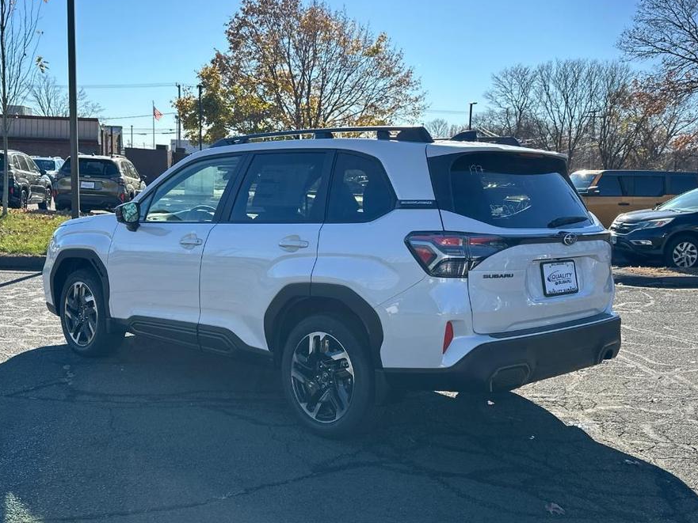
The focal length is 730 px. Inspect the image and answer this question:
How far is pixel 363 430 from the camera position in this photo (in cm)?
434

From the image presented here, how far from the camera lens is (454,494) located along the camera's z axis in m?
3.71

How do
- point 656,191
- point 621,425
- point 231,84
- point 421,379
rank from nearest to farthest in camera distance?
1. point 421,379
2. point 621,425
3. point 656,191
4. point 231,84

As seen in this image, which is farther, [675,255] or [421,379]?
[675,255]

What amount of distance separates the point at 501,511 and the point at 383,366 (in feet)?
3.30

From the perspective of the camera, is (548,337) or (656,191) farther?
(656,191)

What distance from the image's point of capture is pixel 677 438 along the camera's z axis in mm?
4531

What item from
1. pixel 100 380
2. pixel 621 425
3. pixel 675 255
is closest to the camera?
pixel 621 425

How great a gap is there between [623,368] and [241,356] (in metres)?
3.32

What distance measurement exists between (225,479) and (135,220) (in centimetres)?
251

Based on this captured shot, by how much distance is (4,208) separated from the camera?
54.2 ft

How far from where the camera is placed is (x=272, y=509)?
3.50 metres

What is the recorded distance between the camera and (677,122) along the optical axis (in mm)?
35810

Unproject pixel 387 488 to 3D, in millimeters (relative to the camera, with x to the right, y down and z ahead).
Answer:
(198, 1185, 3771)

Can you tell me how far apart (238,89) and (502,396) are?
2729 centimetres

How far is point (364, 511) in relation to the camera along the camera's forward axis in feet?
11.5

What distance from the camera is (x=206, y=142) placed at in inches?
1567

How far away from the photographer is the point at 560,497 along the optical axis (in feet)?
12.2

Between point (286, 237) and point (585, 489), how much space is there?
226 cm

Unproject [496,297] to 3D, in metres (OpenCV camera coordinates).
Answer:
(0.80, 0.19, 3.92)

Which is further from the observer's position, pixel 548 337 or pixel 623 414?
pixel 623 414

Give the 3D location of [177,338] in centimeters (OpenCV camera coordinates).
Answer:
(-126, 56, 532)

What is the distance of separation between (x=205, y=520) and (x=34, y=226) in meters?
13.4
